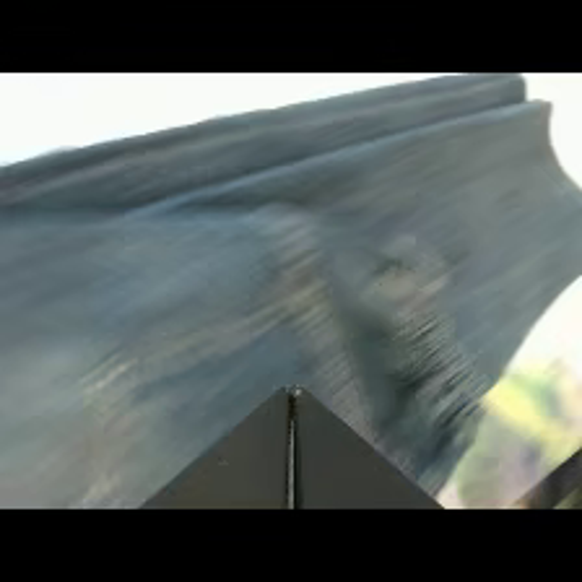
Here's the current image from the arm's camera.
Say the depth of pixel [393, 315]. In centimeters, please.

47

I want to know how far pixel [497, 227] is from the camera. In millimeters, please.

561

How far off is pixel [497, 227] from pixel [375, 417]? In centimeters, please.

22

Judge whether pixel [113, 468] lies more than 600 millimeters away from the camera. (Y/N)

N

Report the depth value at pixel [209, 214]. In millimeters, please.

375

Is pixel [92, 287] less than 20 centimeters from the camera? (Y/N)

N

